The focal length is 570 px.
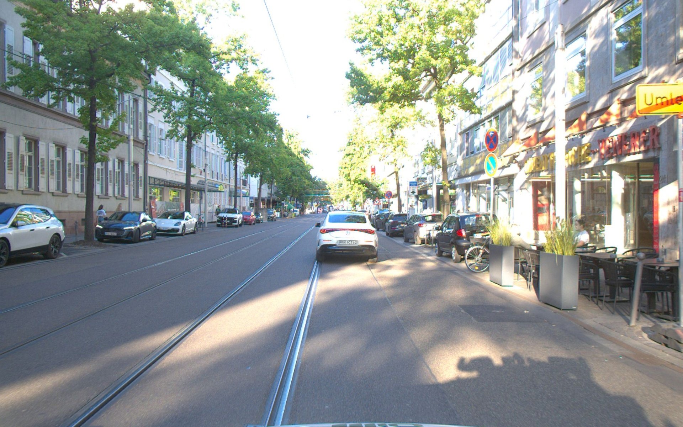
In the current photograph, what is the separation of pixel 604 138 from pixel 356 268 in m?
9.31

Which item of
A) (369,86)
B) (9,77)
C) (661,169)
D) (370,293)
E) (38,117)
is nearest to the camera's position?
(370,293)

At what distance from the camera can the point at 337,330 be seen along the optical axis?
284 inches

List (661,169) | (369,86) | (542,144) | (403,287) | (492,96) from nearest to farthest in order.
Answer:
1. (403,287)
2. (661,169)
3. (542,144)
4. (369,86)
5. (492,96)

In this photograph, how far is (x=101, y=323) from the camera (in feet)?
25.0

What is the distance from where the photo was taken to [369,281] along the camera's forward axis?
40.4 feet

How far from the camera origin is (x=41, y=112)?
28.2m

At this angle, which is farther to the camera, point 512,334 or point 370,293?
point 370,293

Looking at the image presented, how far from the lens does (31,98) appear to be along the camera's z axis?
24555 mm

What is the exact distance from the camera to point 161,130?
160ft

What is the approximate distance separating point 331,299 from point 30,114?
2354 cm

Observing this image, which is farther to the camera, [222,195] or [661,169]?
[222,195]

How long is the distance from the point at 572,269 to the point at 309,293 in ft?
15.1

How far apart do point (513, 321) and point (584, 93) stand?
14.1m

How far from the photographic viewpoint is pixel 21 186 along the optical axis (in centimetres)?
2649

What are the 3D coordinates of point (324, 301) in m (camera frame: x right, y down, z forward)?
(-0.38, 1.44, 9.51)

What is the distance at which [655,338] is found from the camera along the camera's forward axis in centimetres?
706

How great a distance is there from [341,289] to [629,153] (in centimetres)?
1055

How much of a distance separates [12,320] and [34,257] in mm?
12195

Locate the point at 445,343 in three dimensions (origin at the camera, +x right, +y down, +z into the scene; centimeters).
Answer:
(116, 150, 682)

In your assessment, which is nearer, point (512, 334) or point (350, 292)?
point (512, 334)

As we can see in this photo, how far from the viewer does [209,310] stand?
8617 mm

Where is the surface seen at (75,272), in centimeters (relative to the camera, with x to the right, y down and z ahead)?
(-644, 142, 1364)
